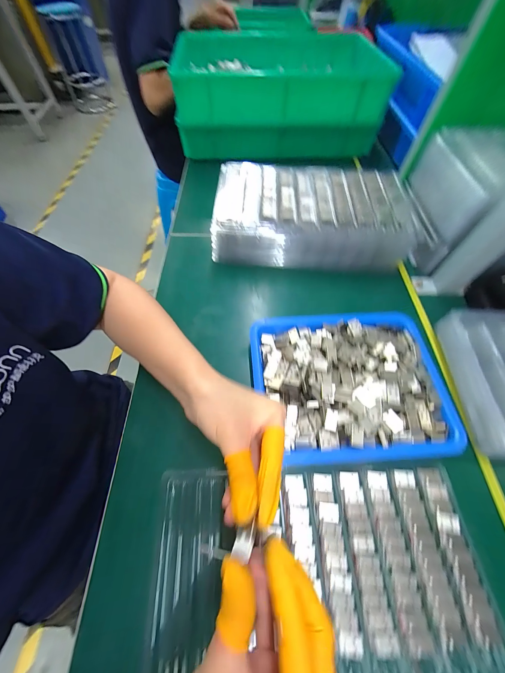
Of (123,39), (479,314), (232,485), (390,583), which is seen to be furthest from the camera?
(123,39)

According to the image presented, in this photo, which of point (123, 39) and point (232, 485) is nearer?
point (232, 485)

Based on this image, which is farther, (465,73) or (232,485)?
(465,73)

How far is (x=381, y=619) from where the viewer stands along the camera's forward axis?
194 millimetres

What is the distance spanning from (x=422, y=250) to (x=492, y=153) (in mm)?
167

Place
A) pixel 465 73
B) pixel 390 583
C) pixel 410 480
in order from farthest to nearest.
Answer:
pixel 465 73 → pixel 410 480 → pixel 390 583

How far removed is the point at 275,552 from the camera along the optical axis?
0.475 ft

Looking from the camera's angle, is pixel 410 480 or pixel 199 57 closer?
pixel 410 480

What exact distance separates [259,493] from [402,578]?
0.171m

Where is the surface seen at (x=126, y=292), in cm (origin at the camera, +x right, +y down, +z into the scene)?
(-15.5, -5.3, 30.1)

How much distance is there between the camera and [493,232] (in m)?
0.309

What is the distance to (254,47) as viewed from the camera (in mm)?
619

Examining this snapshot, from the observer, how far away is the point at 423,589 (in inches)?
8.05

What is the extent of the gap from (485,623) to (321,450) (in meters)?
0.175

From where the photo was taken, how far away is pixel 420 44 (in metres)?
0.598

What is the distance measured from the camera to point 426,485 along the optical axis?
0.245 metres

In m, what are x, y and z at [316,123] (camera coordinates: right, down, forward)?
(0.130, -0.432, 0.523)

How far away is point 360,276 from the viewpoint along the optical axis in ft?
1.337

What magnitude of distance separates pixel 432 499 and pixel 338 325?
0.674ft

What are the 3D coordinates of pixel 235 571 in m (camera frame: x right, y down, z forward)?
(-0.010, 0.132, 0.132)

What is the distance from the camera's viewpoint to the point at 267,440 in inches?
7.30

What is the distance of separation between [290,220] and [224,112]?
0.325 meters

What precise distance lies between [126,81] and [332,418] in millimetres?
1250
